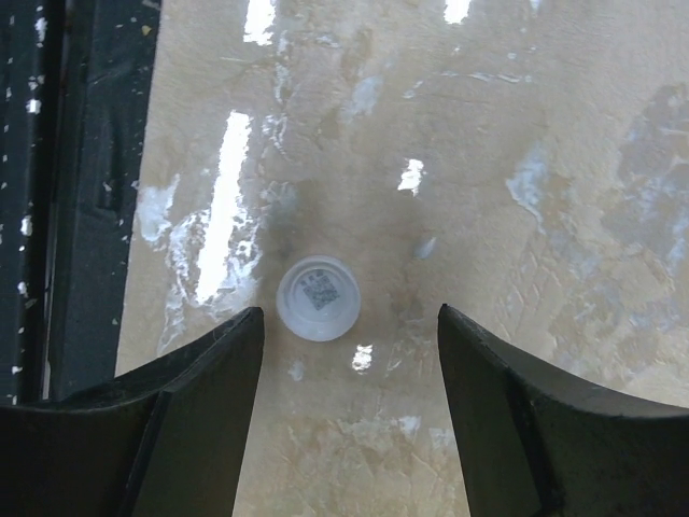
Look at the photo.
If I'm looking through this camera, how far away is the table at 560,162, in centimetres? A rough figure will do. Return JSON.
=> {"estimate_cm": 16}
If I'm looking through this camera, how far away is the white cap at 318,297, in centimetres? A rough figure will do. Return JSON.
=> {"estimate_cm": 17}
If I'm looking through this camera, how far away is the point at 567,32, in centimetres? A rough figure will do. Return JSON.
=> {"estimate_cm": 15}
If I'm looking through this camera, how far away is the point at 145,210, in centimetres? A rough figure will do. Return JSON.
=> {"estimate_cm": 16}
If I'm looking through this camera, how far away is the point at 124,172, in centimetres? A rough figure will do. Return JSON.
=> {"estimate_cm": 16}
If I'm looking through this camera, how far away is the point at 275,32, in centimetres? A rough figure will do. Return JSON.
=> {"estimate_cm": 14}
